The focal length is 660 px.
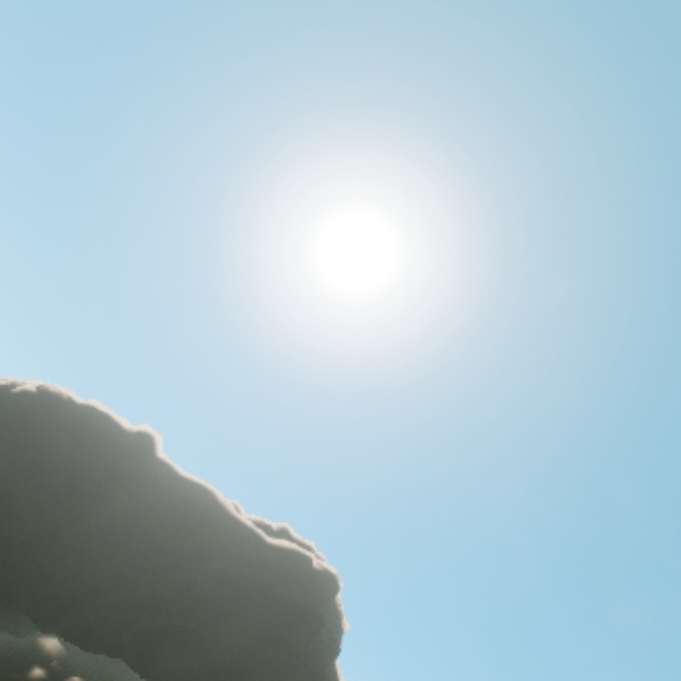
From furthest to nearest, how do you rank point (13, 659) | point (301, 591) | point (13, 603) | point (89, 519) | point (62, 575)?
point (301, 591), point (89, 519), point (62, 575), point (13, 603), point (13, 659)

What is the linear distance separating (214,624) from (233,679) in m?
5.47

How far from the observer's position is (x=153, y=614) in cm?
4476

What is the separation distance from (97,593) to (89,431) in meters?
13.7

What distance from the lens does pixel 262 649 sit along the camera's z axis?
49383mm

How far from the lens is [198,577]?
48.1 metres

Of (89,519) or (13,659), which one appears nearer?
(13,659)

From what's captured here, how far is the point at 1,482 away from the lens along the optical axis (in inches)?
1926

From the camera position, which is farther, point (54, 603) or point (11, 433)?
point (11, 433)

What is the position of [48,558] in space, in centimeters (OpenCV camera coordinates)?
(-2148, 1650, 4739)

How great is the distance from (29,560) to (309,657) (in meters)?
24.1

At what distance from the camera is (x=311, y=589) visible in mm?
55317

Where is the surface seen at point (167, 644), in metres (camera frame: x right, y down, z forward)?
(-12.31, 21.91, 44.11)

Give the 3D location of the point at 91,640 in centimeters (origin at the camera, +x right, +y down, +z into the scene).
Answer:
(-1744, 2133, 4380)

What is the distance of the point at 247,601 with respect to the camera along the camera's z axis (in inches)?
1924

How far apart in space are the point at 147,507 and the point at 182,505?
9.07ft

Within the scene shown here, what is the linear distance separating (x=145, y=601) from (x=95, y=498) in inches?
398

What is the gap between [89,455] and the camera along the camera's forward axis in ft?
173

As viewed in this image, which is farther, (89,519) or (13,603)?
(89,519)

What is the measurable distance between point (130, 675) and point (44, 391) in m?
29.1

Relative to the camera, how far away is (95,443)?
5350cm

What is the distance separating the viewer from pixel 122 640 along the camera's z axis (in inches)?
1723

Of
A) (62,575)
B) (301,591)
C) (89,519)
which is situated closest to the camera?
(62,575)
